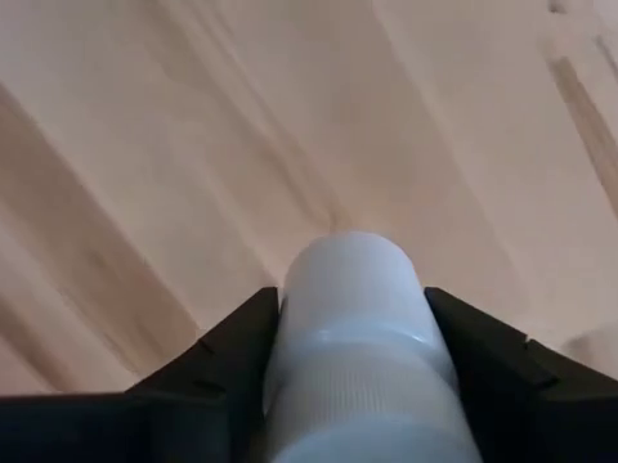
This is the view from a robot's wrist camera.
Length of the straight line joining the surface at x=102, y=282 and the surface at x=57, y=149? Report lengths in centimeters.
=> 6 centimeters
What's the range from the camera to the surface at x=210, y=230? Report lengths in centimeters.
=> 17 centimeters
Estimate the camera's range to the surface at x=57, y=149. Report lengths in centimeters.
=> 17 centimeters
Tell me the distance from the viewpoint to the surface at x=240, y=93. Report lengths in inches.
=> 6 inches
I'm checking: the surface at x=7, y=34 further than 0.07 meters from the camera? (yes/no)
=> yes
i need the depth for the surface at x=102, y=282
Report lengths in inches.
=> 7 inches
